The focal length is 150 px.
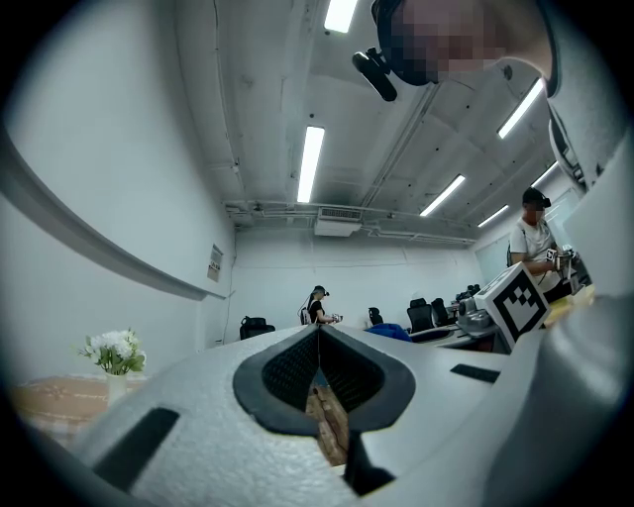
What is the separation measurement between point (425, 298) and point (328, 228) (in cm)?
325.5

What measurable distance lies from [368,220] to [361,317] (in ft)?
7.37

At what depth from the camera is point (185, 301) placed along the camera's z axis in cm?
150.6

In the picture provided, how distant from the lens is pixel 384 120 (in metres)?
1.67

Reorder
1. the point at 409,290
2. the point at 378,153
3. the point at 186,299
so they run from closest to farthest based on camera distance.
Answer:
the point at 186,299 → the point at 378,153 → the point at 409,290

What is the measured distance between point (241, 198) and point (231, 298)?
6.319 feet

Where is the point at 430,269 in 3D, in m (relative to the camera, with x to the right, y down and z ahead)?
(3.407, 0.575, 3.839)

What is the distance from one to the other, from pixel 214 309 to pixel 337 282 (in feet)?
7.99

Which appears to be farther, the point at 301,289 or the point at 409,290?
the point at 409,290

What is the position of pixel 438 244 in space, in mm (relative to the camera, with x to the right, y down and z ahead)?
(4240, -235, 4376)

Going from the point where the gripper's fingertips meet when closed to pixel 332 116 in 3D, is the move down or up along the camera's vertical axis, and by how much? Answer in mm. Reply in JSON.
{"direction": "up", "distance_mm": 1922}

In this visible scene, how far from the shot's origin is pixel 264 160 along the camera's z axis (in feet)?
6.78

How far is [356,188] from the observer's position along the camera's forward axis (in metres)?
2.95

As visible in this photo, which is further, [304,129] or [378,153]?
[378,153]

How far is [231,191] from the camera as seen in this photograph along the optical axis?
90.54 inches

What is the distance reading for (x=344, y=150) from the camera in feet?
7.07

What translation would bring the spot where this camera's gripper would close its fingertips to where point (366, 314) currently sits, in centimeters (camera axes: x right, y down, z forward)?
(106.2, 134.0, 291.6)

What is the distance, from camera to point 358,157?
2291mm

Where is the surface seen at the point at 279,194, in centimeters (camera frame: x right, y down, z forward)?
(-72.1, -109.4, 274.8)

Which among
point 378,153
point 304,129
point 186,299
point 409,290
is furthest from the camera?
point 409,290

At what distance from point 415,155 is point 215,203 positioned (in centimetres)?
376.8

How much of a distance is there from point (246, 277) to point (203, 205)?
1628mm

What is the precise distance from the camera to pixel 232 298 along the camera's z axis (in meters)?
2.62

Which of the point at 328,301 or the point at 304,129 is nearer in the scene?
the point at 304,129

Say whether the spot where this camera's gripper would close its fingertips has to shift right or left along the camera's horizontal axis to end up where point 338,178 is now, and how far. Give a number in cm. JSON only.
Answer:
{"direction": "right", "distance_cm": 40.2}

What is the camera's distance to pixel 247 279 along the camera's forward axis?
9.334 ft

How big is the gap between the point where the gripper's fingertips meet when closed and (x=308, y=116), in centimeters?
243.1
